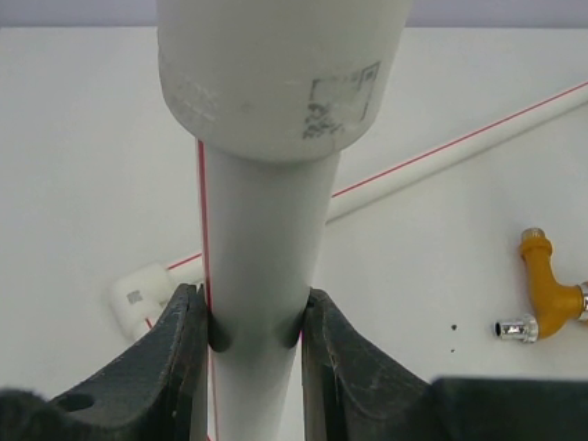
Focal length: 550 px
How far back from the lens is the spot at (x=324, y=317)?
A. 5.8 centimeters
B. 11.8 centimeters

B

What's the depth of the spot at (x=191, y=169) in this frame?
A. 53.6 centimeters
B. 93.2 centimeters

A

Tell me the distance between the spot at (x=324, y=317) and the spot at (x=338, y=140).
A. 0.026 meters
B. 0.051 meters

B

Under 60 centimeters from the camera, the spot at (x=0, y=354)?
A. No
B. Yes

B

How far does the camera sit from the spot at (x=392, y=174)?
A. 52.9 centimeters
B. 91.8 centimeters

A

